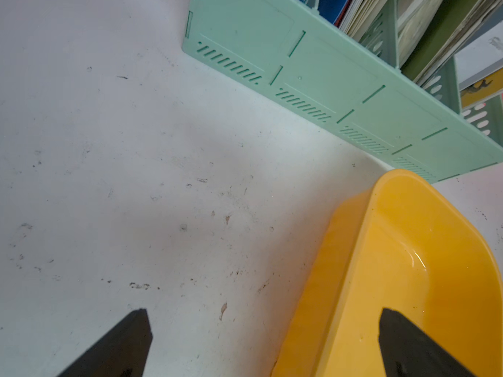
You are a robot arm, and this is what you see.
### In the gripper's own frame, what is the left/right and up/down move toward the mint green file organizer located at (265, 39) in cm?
0.2 cm to the right; 9.8 cm up.

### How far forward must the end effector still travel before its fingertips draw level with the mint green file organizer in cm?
15.8 cm.

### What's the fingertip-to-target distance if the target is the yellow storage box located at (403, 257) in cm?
22.9 cm.

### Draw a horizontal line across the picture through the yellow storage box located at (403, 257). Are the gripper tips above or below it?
Below.

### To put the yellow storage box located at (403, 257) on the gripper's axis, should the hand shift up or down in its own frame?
Down.

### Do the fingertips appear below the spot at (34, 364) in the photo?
No.

